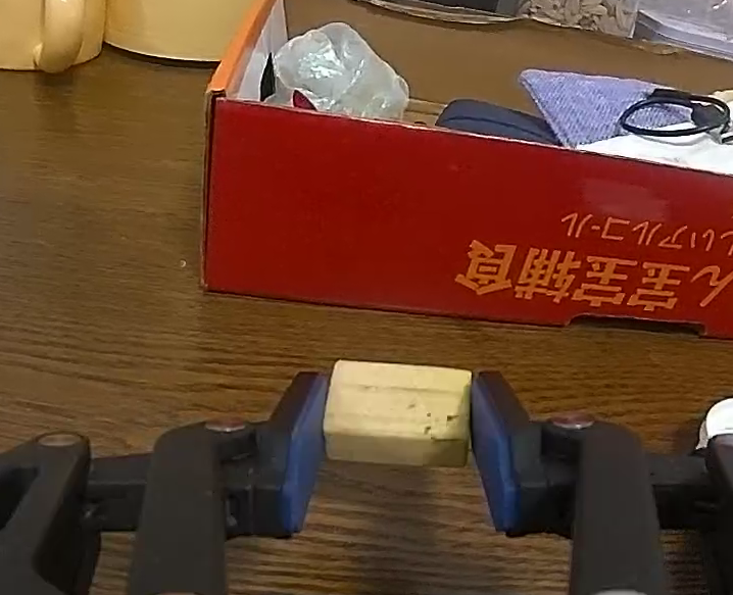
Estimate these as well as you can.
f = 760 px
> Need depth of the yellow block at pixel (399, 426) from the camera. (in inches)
~5.6 inches
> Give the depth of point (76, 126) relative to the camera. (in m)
~0.363 meters
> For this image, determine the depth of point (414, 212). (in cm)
~24.2 centimeters
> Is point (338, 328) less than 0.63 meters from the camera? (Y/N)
Y
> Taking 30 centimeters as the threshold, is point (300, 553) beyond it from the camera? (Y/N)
N
